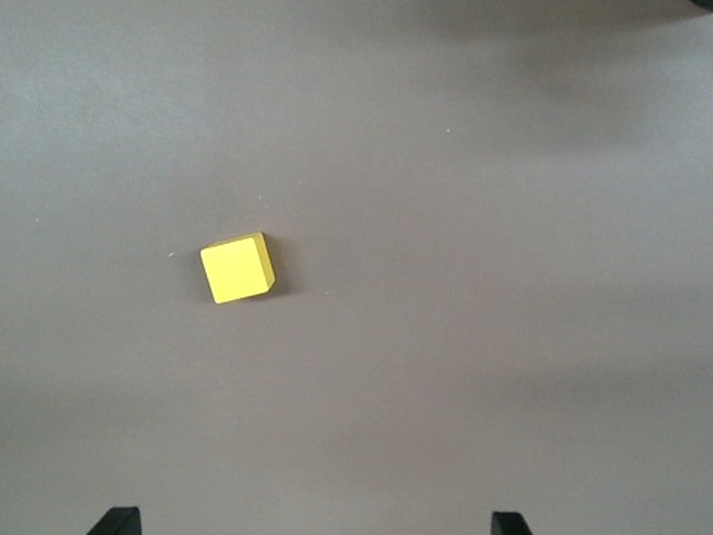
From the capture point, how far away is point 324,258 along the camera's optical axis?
0.565m

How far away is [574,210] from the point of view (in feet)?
1.807

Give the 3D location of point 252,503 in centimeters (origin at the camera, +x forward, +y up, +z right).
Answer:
(61.2, -25.0, -11.1)

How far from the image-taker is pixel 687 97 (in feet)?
1.745

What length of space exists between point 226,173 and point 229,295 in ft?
0.379

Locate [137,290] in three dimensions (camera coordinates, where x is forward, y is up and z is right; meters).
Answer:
(0.576, -0.023, -0.213)

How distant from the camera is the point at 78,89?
0.546 meters

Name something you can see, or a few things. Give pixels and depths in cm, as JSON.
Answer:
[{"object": "block", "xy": [238, 269], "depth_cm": 51.7}]

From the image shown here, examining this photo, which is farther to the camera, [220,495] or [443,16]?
[220,495]

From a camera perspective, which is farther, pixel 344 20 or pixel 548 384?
pixel 548 384

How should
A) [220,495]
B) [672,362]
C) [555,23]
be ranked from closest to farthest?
[555,23] < [672,362] < [220,495]

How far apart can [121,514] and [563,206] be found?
19.43 inches

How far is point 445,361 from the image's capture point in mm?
579

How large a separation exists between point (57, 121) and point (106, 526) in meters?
0.508

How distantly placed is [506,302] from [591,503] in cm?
23.8

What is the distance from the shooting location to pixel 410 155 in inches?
21.54

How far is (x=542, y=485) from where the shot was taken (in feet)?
1.961

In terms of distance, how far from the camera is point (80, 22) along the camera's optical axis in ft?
1.760
